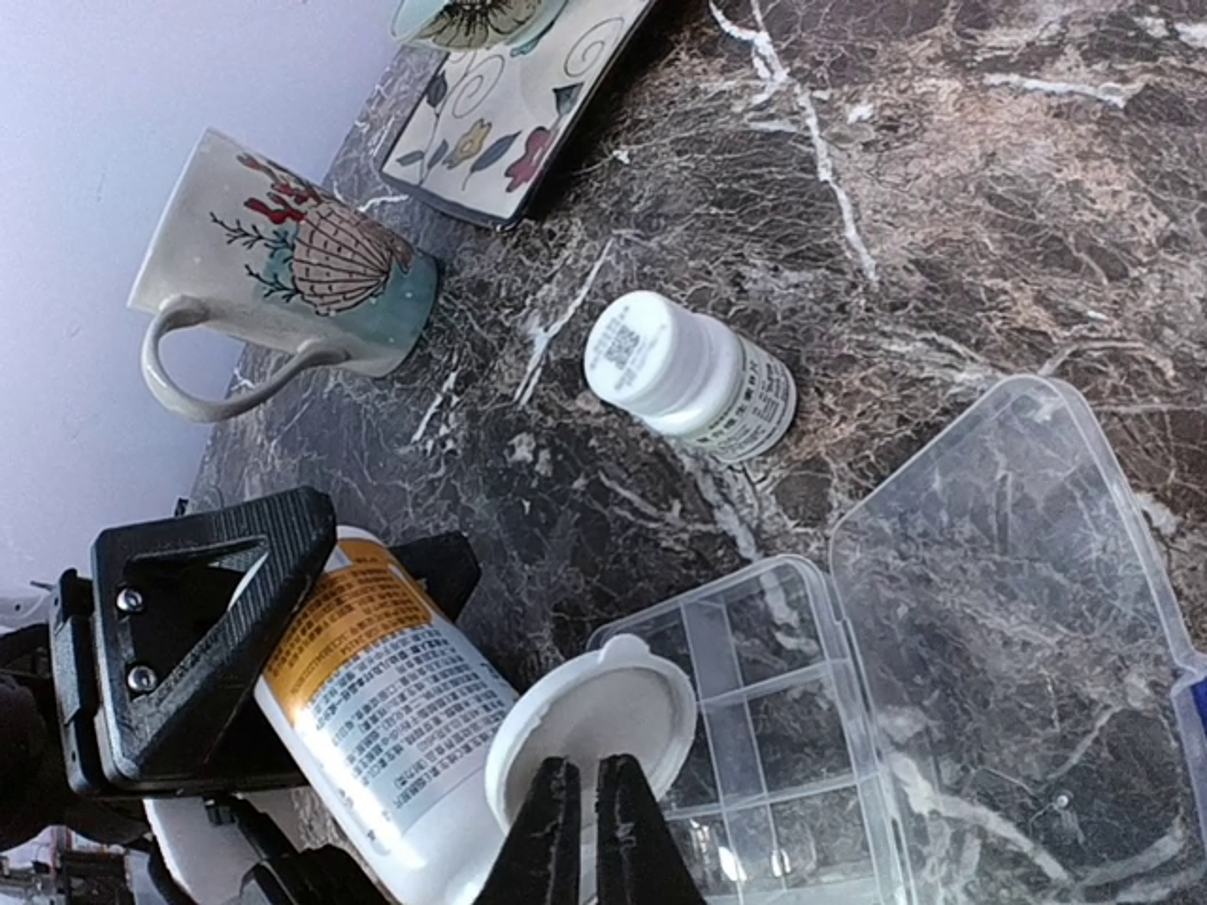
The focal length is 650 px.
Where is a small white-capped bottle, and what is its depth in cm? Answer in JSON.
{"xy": [664, 362], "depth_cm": 12.8}
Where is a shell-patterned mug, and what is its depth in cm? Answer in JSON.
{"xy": [261, 259], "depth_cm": 24.4}
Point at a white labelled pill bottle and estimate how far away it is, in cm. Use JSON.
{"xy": [383, 702], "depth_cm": 11.3}
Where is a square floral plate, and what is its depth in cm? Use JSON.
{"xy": [483, 132], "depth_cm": 31.0}
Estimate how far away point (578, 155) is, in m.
0.259
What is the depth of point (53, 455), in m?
0.546
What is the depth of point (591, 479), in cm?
20.3
